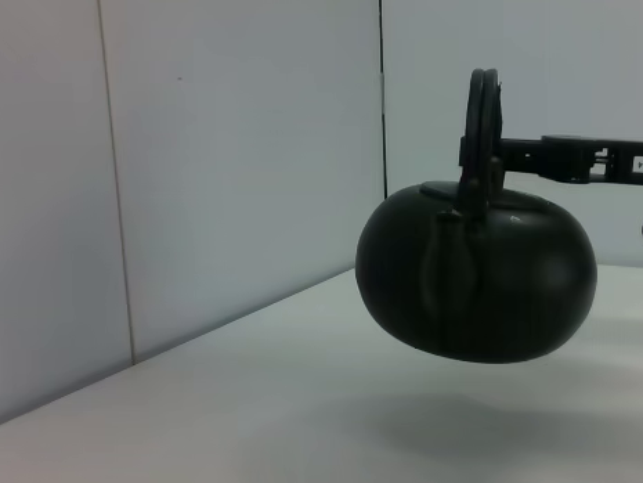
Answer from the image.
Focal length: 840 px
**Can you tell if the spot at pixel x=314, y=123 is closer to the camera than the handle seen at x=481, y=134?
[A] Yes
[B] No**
[B] No

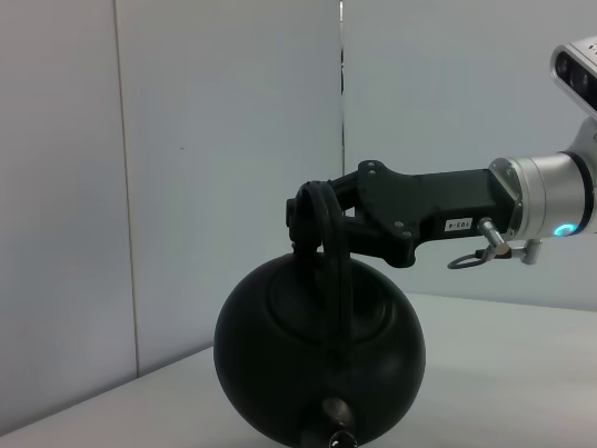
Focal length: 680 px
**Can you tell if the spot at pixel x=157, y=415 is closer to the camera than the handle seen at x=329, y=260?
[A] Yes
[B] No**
[B] No

